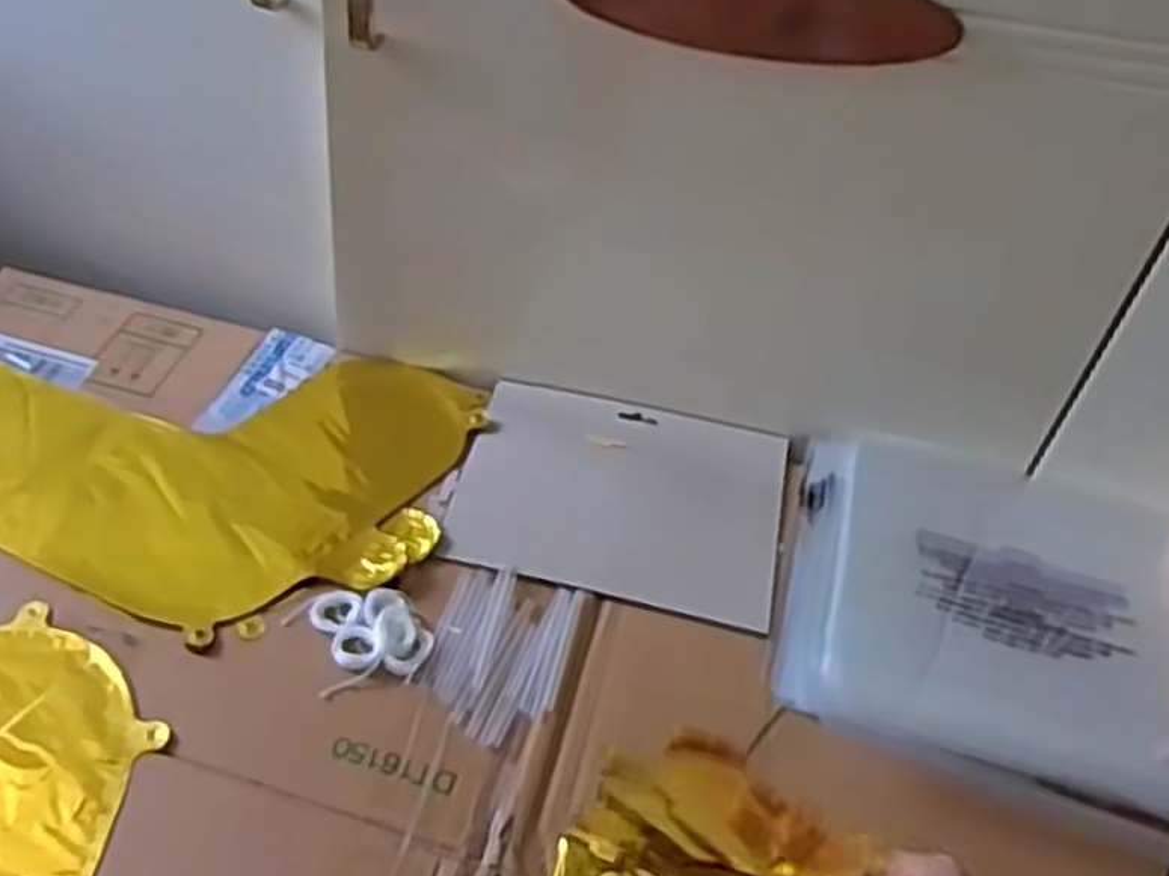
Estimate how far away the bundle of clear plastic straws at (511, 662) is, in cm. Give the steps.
Edge pixels: (518, 580), (468, 738)
True size: about 8.9 cm
Apparent size = sqrt((518 - 468)^2 + (738 - 580)^2) = 166 px
Focal length: about 1150 px
Distance from the camera = focal length * true size / apparent size = 1150 * 8.9 / 166 = 61.7 cm
